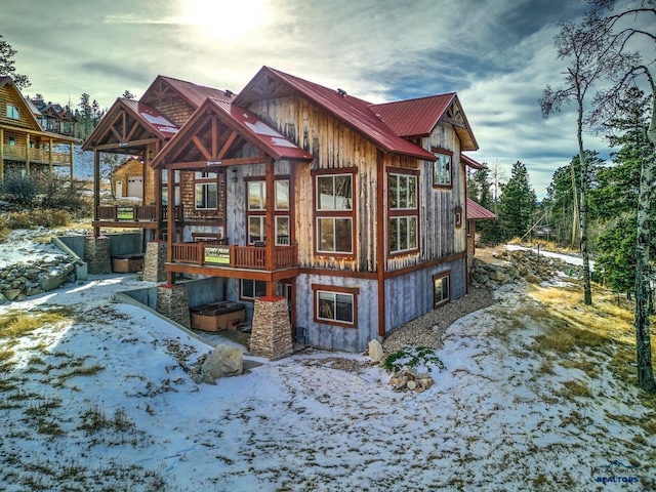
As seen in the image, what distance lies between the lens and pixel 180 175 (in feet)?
75.1

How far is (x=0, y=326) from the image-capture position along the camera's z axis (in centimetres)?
1359

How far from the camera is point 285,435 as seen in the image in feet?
32.4

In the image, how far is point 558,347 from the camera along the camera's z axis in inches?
602

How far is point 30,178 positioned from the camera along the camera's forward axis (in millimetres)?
28609

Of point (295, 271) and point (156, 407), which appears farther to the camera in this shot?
point (295, 271)

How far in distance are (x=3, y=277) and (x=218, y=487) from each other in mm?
14899

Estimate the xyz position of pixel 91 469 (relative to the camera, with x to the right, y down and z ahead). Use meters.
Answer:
(-4.14, 3.92, 7.79)

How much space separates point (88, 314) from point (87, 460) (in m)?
8.21

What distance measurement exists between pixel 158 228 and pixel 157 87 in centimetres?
817

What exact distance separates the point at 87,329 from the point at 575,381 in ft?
48.2

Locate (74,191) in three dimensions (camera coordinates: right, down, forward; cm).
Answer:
(-1841, -398, 3225)

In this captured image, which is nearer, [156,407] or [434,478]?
[434,478]

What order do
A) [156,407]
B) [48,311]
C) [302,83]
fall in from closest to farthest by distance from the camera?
[156,407], [48,311], [302,83]

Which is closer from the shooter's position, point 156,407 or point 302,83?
point 156,407

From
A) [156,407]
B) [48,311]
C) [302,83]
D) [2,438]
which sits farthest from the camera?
[302,83]

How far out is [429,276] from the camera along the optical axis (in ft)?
63.6

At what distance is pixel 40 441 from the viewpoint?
27.4ft

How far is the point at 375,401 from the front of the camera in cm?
1179

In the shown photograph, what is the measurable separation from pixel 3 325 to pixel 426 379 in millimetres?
12890

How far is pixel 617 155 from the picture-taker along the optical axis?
2566cm

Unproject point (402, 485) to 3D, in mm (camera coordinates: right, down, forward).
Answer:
(1361, 4383, 8141)

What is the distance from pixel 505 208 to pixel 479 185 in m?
11.4
